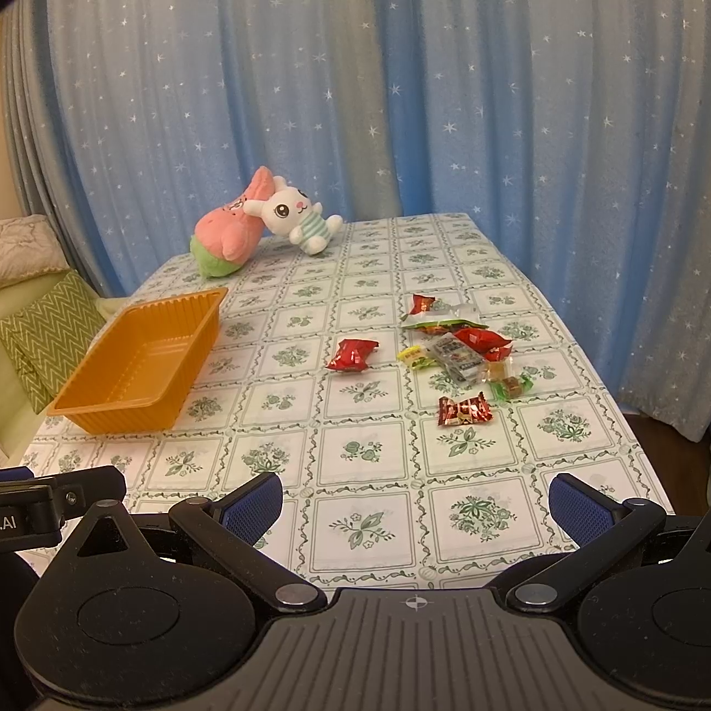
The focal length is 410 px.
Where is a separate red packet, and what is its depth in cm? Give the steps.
Position in the image: (472, 411)
Edges: (438, 412), (489, 406)
Size in pixels = sqrt((489 - 438)^2 + (412 - 406)^2) = 51 px
Physical size ≈ 5.2 cm
Distance from the camera = focal length * physical size / size in pixels = 410 * 5.2 / 51 = 41.8 cm
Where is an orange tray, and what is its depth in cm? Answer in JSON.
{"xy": [132, 383], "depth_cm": 51.0}
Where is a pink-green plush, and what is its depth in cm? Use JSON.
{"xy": [226, 235], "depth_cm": 68.9}
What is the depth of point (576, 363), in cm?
46.9
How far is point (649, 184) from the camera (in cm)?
83.9
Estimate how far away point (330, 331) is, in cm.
56.4
